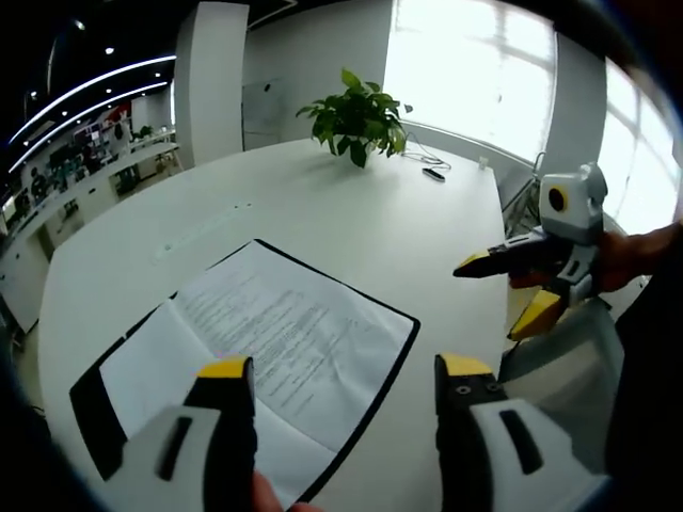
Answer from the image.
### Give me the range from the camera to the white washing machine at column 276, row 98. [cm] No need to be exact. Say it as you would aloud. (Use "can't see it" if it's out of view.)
can't see it

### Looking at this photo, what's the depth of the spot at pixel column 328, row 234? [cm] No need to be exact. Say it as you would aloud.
forty-three centimetres

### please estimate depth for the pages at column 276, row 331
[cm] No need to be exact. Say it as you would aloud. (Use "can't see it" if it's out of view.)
twenty-five centimetres

